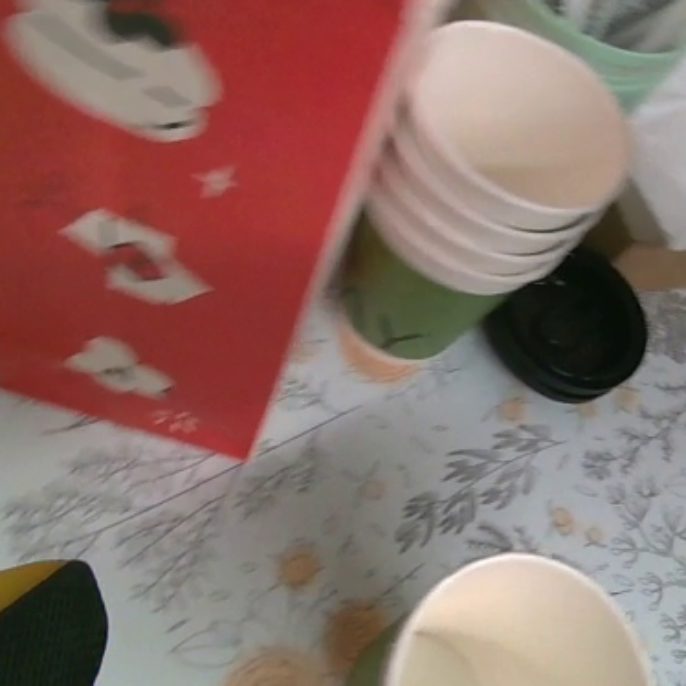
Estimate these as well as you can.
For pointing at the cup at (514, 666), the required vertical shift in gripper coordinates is down.
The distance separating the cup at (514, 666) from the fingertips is 21 centimetres.
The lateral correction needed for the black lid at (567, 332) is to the right.
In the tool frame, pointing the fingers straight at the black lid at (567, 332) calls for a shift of 7 centimetres right and 10 centimetres down.
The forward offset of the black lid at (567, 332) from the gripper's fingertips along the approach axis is 28 centimetres.
